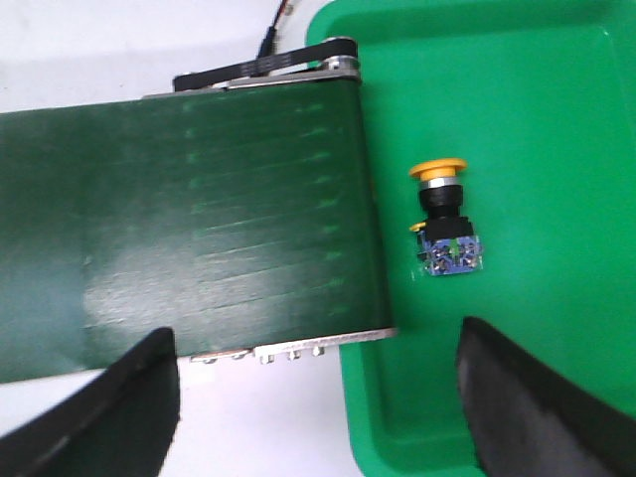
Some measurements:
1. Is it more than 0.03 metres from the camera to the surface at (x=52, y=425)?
yes
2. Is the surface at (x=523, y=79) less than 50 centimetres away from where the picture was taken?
yes
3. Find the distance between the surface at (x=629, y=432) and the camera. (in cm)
6.8 centimetres
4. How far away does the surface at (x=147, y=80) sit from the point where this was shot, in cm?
36.5 centimetres
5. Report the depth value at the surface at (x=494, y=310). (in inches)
13.4 inches
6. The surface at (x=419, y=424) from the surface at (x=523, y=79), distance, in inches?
10.4 inches
